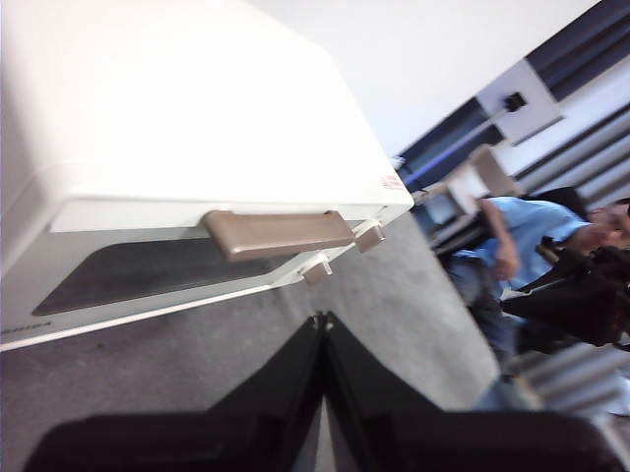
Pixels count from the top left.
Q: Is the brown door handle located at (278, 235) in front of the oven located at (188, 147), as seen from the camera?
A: no
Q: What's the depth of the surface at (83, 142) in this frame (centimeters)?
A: 17.3 cm
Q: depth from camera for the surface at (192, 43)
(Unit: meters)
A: 0.282 m
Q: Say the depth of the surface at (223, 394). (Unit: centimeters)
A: 41.2 cm
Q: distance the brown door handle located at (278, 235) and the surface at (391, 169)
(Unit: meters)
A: 0.232 m
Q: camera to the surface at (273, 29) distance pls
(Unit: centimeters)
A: 41.9 cm
